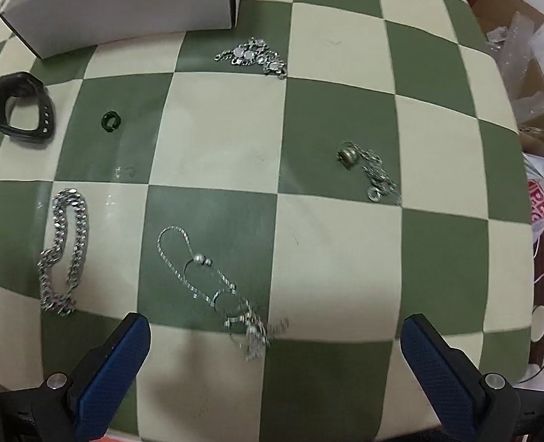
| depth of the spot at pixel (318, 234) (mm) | 166 |
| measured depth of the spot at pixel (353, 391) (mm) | 153 |
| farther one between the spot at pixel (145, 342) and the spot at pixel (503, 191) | spot at pixel (503, 191) |
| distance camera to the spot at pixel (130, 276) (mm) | 158 |
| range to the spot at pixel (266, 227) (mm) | 166 |
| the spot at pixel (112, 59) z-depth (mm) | 178 |
